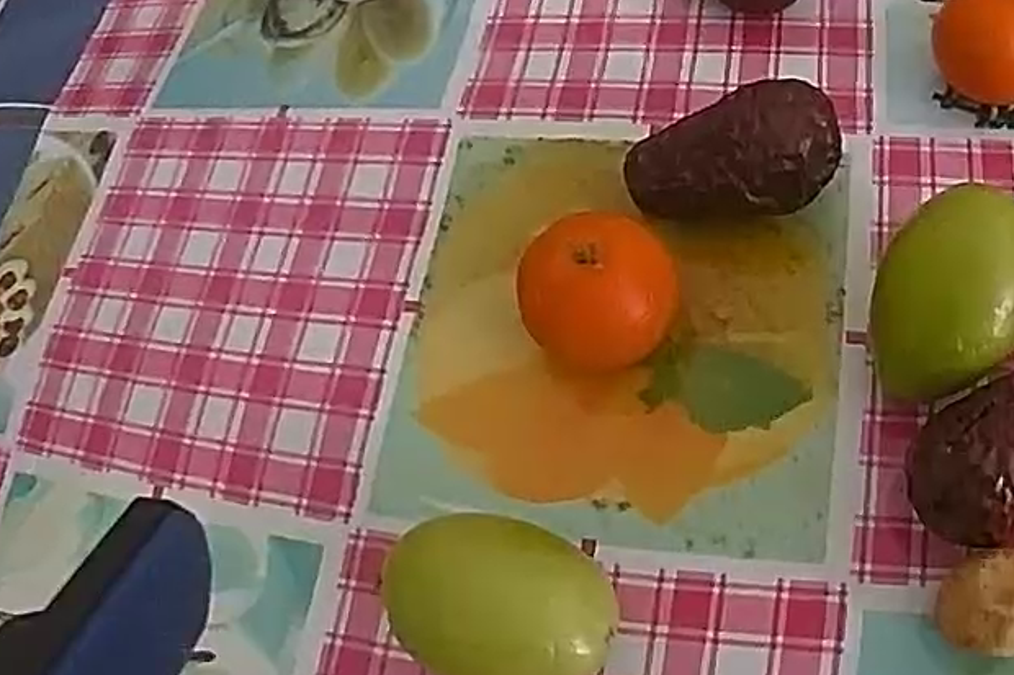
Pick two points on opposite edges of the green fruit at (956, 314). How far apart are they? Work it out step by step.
Actual size: about 4.7 cm
Endpoints: (956, 185), (956, 388)
Apparent size = 388 - 185 = 203 px
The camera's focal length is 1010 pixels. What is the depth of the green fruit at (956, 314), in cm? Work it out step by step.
Depth = focal length * actual size / apparent size = 1010 * 4.7 / 203 = 23.4 cm
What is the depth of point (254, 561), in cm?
24.1
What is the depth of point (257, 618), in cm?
23.2
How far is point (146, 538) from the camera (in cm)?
9.1
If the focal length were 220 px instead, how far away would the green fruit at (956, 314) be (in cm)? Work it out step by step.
Depth = focal length * actual size / apparent size = 220 * 4.7 / 203 = 5.1 cm
